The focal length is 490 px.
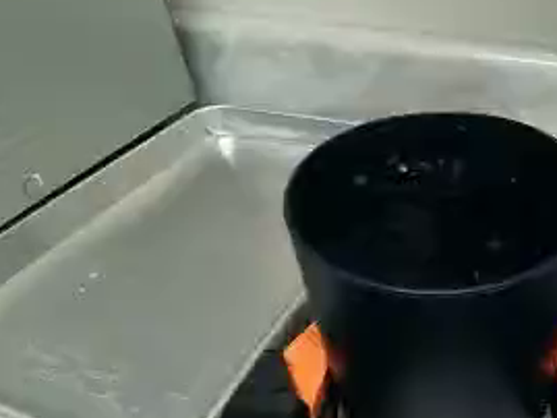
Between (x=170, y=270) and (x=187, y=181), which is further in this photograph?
(x=187, y=181)

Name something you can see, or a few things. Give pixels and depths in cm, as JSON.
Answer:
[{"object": "metal tray", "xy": [100, 321], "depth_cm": 35.9}]

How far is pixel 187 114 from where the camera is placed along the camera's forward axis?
0.537 metres

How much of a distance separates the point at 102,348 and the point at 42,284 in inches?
3.60

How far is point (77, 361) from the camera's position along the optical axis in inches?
13.15

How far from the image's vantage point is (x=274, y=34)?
1.660ft

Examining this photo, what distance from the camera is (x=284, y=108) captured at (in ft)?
1.761

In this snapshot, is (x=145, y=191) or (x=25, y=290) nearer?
(x=25, y=290)

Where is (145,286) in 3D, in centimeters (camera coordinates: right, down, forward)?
(-8.4, 5.4, 37.9)

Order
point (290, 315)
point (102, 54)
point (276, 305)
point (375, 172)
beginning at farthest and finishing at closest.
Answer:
point (102, 54)
point (276, 305)
point (290, 315)
point (375, 172)

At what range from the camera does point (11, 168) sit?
16.46 inches

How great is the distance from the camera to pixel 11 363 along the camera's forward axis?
346 mm

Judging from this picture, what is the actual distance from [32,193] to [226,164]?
0.495ft

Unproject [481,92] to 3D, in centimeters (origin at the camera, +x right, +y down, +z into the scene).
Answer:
(17.3, -10.4, 41.1)

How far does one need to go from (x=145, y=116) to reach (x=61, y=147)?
0.082 metres

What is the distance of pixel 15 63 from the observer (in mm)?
409

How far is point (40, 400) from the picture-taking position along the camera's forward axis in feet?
1.033
